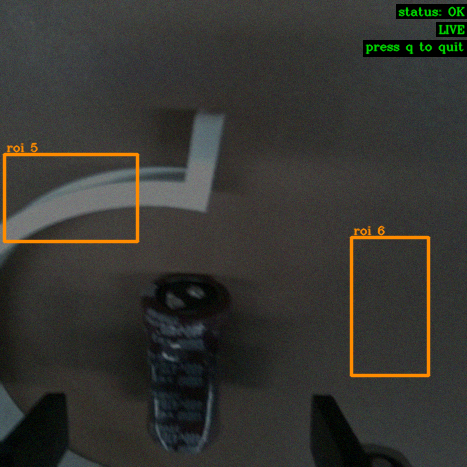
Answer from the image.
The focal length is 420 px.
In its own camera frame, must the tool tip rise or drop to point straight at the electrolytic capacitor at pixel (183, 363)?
Up from the camera's view.
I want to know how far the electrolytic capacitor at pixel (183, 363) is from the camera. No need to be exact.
Approximately 136 mm.
